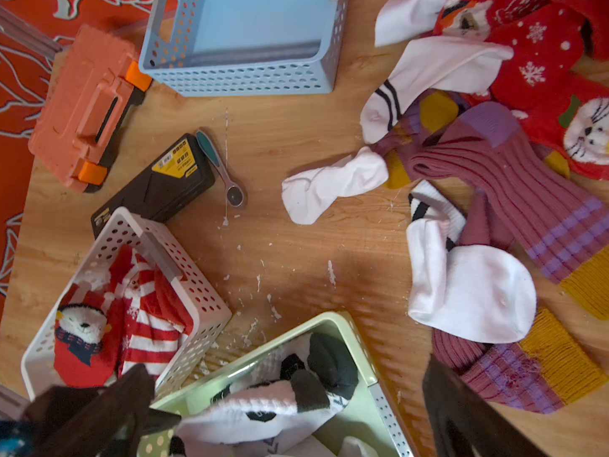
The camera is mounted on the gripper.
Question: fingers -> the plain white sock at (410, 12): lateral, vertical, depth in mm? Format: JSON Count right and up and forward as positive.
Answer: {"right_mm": 132, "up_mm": 138, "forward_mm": 312}

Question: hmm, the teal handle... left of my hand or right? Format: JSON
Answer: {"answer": "left"}

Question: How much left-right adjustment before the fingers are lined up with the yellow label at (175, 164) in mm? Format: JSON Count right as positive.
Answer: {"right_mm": -182}

